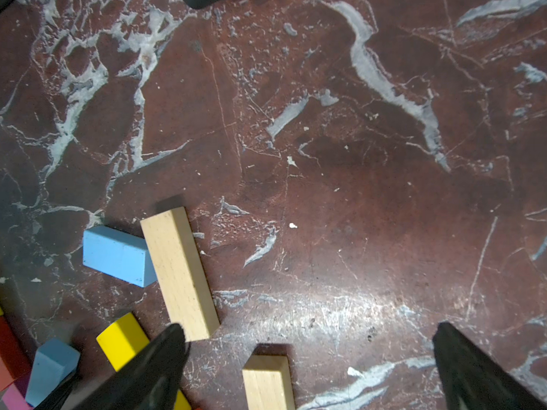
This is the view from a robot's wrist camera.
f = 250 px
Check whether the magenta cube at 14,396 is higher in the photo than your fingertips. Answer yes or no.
no
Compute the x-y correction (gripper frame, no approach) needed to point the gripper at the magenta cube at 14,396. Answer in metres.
left: 0.284 and down: 0.186
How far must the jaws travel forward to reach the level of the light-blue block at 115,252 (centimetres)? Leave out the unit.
9.0
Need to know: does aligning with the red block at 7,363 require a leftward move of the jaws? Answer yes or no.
yes
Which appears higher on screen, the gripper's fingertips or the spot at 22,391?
the gripper's fingertips
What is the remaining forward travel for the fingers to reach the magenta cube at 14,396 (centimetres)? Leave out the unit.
7.1
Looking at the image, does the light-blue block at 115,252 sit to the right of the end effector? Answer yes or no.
no
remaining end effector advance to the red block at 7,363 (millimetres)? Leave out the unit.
85
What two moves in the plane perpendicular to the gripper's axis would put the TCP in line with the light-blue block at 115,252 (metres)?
left: 0.149 and down: 0.038
